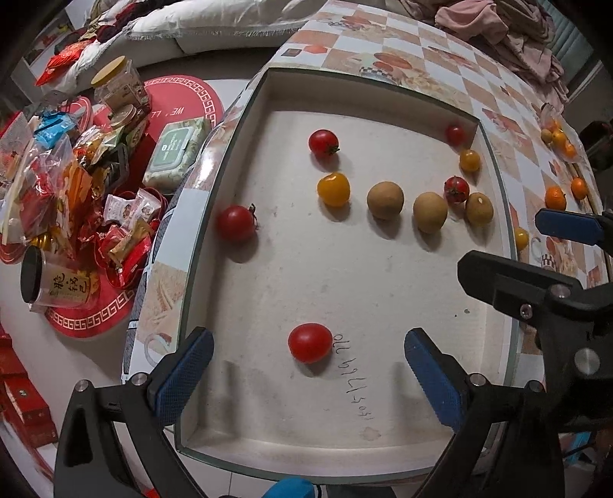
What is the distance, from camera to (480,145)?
0.160 m

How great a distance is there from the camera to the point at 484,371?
13.1 cm

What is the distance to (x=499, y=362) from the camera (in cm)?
11.7

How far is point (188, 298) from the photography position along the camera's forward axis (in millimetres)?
111

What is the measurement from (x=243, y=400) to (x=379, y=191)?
15.6cm

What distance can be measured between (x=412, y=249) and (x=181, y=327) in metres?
0.149

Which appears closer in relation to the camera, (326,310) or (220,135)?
(326,310)

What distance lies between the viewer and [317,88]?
16.9 centimetres

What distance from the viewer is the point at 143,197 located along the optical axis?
0.309 meters

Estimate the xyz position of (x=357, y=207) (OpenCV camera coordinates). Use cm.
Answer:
(3.3, -3.7, 15.7)

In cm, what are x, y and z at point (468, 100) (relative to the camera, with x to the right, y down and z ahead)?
(21.3, -21.5, 20.6)

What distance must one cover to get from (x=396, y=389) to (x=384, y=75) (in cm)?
31.2

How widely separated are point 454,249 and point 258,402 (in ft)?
0.568

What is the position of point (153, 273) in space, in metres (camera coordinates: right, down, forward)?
(-0.115, 0.009, 0.148)

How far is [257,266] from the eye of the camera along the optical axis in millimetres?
146

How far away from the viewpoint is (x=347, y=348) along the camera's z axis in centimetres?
13.5

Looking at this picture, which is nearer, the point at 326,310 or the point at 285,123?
the point at 326,310

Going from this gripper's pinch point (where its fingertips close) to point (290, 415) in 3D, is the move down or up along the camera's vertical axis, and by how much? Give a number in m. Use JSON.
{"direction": "down", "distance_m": 0.061}

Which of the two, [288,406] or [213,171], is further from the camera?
[213,171]

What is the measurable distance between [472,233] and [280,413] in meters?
0.195

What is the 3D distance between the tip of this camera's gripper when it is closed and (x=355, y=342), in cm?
3.3

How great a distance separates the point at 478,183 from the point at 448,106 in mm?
79

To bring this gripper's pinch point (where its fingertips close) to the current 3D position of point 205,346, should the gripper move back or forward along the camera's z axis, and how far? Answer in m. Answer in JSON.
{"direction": "back", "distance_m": 0.036}

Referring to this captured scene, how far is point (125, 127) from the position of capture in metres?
0.340

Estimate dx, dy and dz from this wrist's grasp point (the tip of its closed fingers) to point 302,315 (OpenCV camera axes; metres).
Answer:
(-0.004, -0.003, 0.009)
